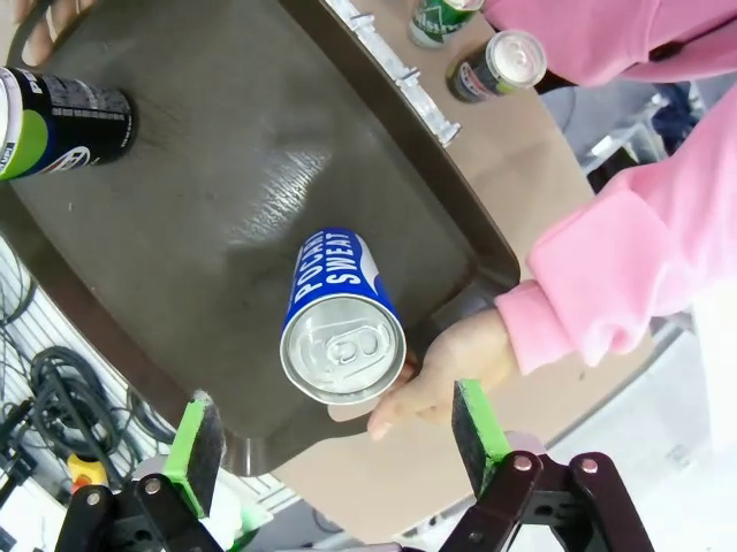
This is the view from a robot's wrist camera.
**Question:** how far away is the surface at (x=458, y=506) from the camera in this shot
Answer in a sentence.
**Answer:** The distance between the lens and the surface at (x=458, y=506) is 1.77 m.

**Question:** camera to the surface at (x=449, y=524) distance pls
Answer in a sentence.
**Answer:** Measured from the camera, the surface at (x=449, y=524) is 1.71 m away.

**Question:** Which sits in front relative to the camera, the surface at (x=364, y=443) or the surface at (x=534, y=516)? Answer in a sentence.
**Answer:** Out of the surface at (x=364, y=443) and the surface at (x=534, y=516), closest to the camera is the surface at (x=534, y=516).

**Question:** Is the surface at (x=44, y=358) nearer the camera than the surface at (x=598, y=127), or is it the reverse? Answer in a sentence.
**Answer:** Out of the surface at (x=44, y=358) and the surface at (x=598, y=127), closest to the camera is the surface at (x=44, y=358).

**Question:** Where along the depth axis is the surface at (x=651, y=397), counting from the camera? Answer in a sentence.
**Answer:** From where the picture was taken, the surface at (x=651, y=397) is about 1.53 m away.

